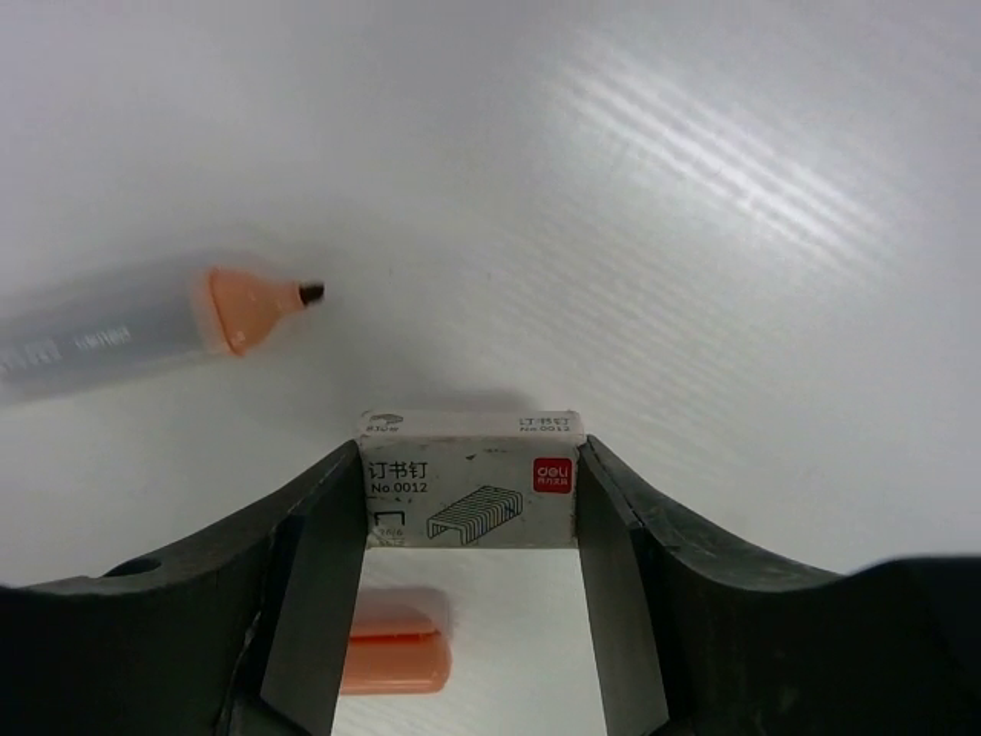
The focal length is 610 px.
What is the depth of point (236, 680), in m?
0.07
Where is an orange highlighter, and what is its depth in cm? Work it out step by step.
Location: (144, 318)
Endpoints: (146, 268), (166, 364)
Span in the image = √((166 - 146)² + (364 - 268)²) = 98 px
Actual span ≈ 2.6 cm
Depth = focal length × actual span / span in the image = 610 × 2.6 / 98 = 16.2 cm
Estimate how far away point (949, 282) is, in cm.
16.4
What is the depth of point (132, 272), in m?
0.16
